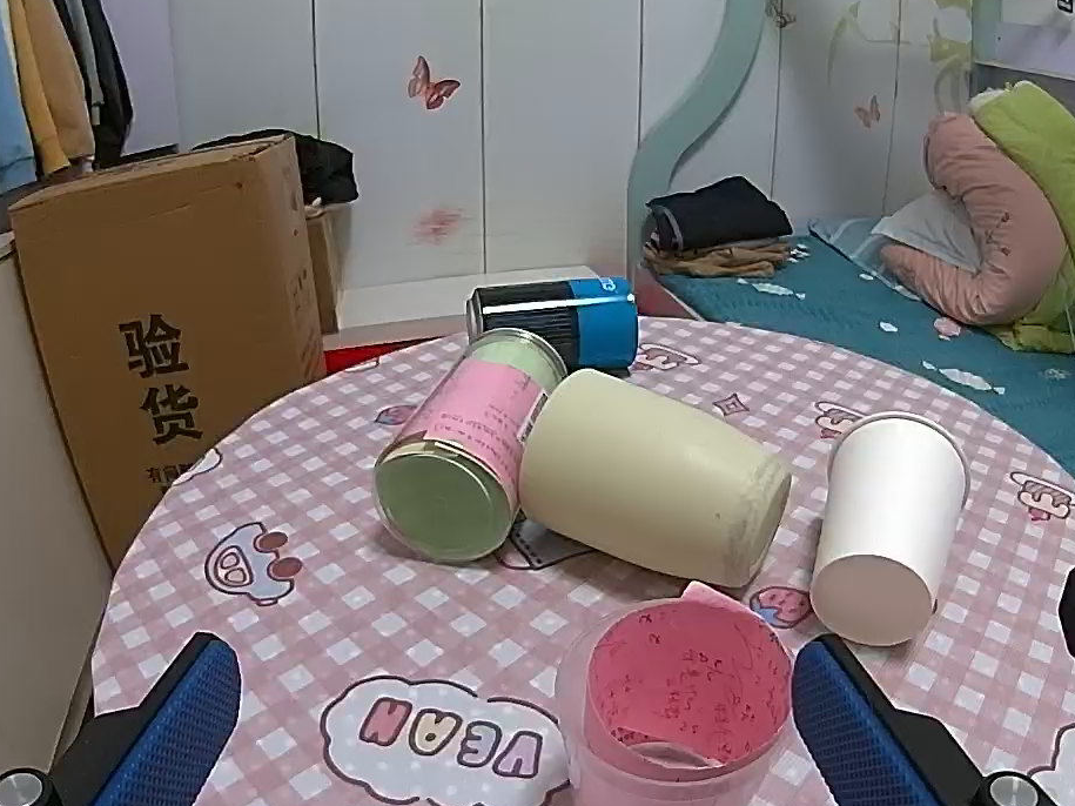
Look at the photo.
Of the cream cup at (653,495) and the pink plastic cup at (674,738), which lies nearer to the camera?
The pink plastic cup is nearer.
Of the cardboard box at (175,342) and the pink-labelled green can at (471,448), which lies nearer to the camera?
The pink-labelled green can is nearer.
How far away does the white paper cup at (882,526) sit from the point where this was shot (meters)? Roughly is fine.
That's 0.26 meters.
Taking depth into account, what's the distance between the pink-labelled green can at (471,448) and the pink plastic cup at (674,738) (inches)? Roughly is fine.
Looks like 6 inches.
